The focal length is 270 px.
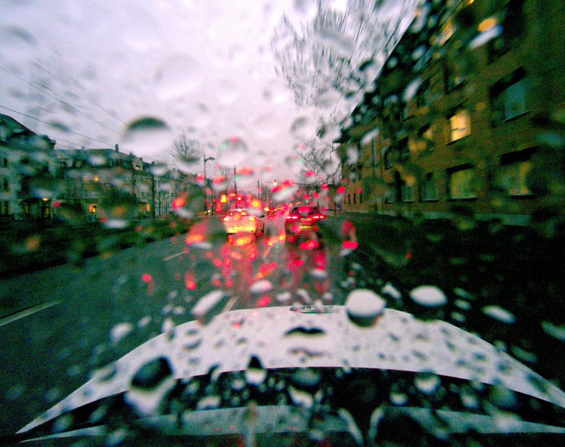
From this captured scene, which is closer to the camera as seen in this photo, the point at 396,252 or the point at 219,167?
the point at 396,252

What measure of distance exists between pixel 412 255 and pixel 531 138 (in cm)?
877

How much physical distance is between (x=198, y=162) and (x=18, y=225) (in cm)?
3797

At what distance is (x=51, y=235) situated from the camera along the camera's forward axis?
18904 mm

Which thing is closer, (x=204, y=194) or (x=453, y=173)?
(x=453, y=173)

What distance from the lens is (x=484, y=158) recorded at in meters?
12.7

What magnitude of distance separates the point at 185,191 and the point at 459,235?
1913 cm

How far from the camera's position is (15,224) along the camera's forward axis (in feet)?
141

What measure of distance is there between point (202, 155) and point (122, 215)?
184 ft

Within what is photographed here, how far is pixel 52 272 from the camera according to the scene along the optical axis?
23.7ft

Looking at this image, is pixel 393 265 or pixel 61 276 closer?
pixel 393 265

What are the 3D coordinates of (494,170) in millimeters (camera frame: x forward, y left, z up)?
(12477, -10802, 2643)

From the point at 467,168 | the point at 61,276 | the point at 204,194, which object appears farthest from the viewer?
the point at 204,194

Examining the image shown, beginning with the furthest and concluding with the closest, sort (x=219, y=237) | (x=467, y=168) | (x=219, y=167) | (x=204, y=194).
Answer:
(x=204, y=194), (x=219, y=167), (x=467, y=168), (x=219, y=237)

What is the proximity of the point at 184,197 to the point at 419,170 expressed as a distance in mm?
18361

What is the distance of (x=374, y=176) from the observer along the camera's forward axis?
31.1 meters

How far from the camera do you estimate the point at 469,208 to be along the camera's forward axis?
14.2m

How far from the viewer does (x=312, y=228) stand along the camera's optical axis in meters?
11.5

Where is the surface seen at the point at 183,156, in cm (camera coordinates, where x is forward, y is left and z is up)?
(2148, 769, 521)

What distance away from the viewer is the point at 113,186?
66.7 metres

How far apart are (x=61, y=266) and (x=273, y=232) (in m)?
6.65

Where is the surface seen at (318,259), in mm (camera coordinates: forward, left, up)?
(11402, -1562, -1476)

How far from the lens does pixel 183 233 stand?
1722 centimetres
